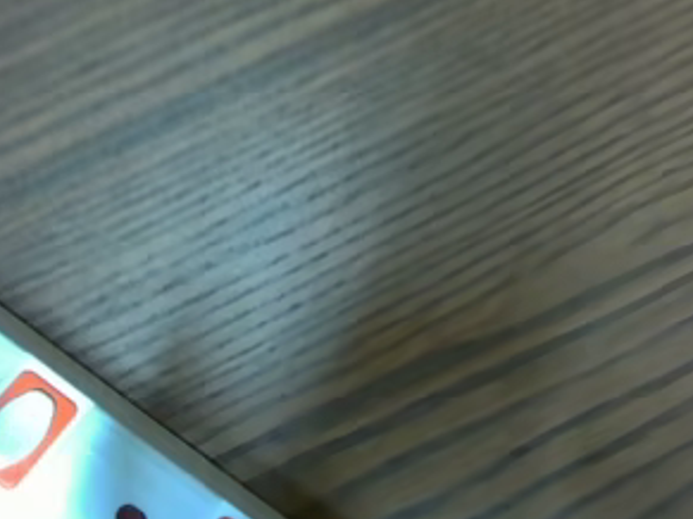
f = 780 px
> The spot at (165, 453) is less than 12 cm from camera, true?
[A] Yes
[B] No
[B]
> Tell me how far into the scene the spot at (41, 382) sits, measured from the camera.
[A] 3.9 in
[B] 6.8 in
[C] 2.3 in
[B]
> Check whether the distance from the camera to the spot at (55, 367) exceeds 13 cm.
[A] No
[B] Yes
[B]
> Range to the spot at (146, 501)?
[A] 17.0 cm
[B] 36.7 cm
[A]
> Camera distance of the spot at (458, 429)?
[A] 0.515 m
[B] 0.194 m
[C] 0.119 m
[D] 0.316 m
[B]
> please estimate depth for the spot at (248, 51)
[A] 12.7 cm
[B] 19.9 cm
[B]
